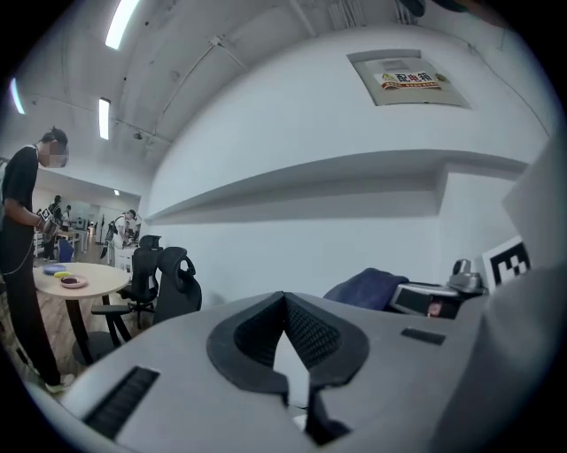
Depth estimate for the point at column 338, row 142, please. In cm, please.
The point at column 338, row 142 has a depth from the camera of 35.9 cm.
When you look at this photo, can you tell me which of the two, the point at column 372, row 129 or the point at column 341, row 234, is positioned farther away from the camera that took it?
Comparing how far the point at column 372, row 129 and the point at column 341, row 234 are from the camera, the farther is the point at column 341, row 234.
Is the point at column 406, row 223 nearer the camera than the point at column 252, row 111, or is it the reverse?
Between the point at column 406, row 223 and the point at column 252, row 111, the one closer to the camera is the point at column 406, row 223.
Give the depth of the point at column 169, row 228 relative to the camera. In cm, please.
In this image, the depth of the point at column 169, row 228 is roughly 151.4 cm.
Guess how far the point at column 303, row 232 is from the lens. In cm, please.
Relative to the camera, the point at column 303, row 232 sits at a depth of 55.7 cm.
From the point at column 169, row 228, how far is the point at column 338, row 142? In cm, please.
Taking depth into account, the point at column 169, row 228 and the point at column 338, row 142 are 210.1 cm apart.
